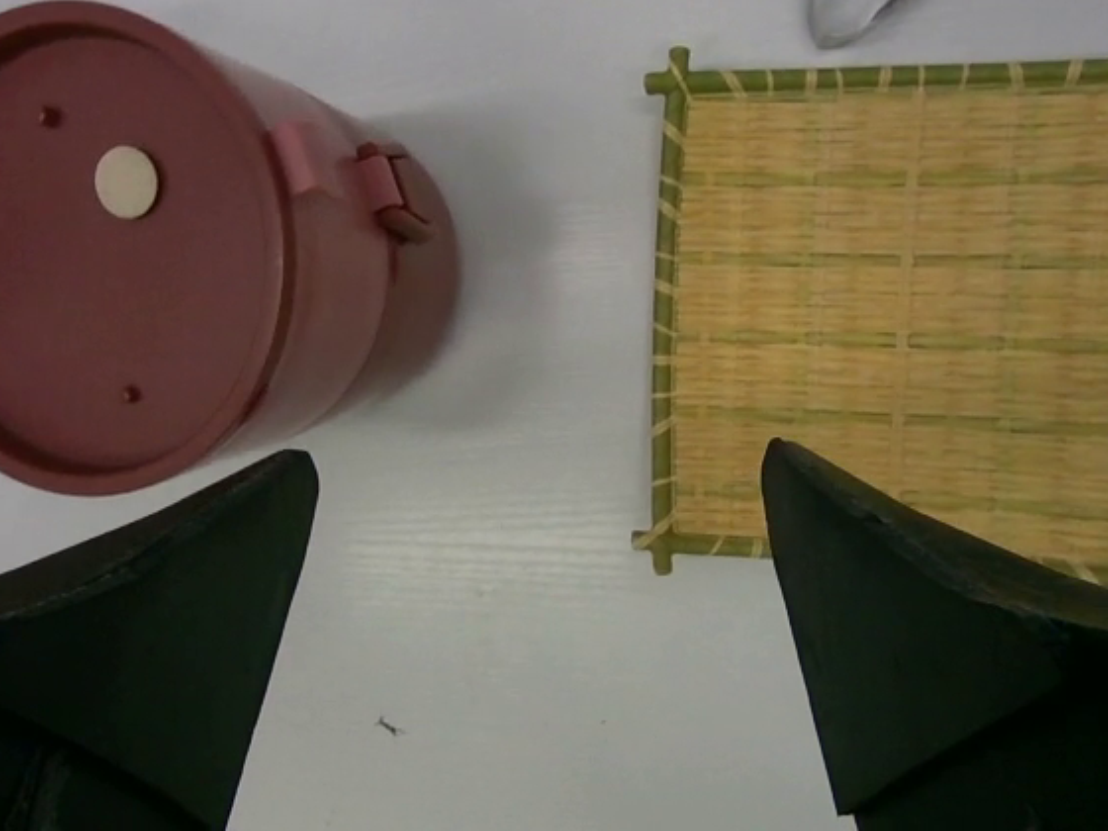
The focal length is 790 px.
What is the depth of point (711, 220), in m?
0.340
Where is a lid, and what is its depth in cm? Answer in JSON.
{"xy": [109, 262], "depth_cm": 23.5}
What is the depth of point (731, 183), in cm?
33.6
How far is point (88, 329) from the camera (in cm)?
23.9
